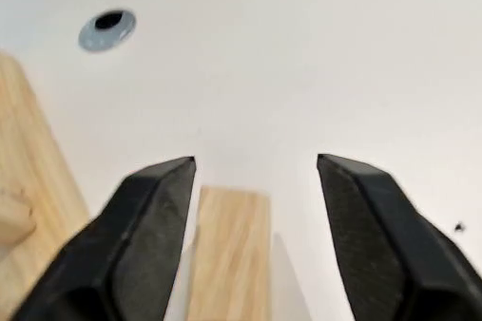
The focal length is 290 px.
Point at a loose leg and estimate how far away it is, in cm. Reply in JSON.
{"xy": [227, 273], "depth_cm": 12.6}
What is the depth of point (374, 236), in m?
0.061
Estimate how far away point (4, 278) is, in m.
0.147
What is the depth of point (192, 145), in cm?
19.2
